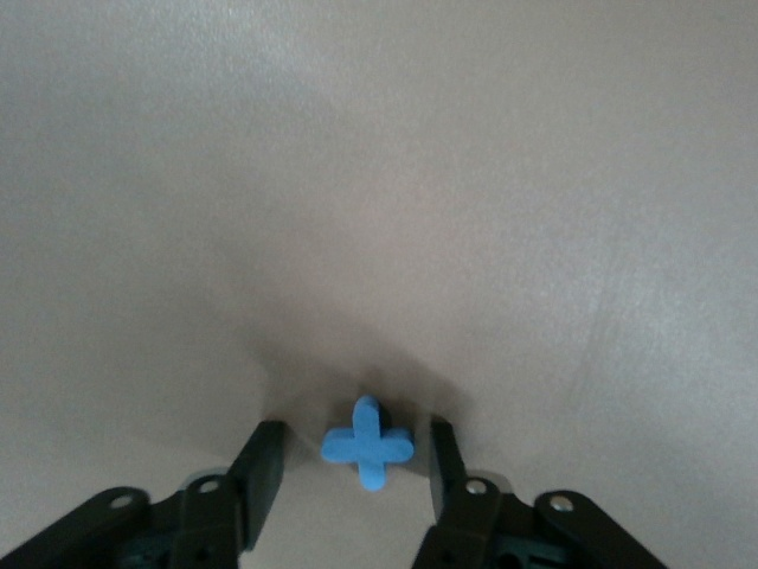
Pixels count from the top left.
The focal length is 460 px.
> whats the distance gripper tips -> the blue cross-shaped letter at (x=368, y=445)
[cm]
2.3
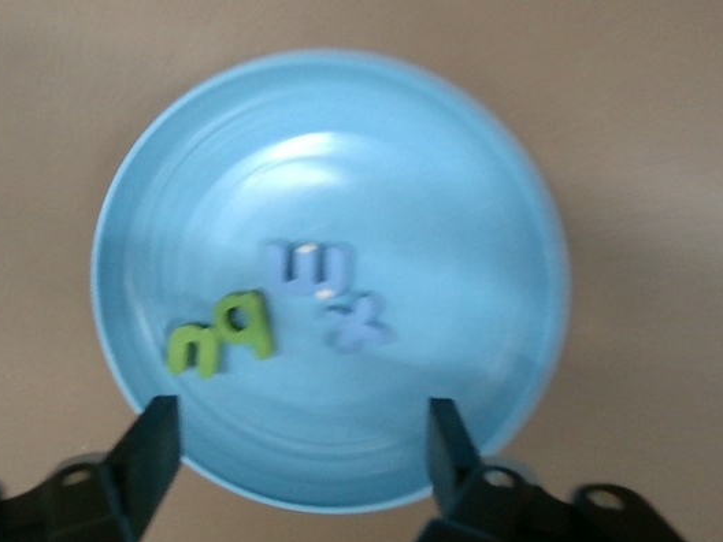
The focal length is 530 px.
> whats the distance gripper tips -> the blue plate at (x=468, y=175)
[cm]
12.5
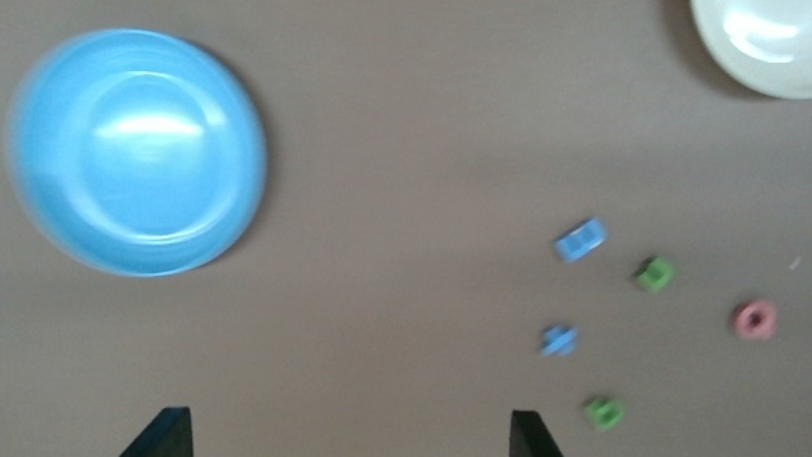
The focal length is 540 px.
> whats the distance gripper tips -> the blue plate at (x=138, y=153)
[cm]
37.3
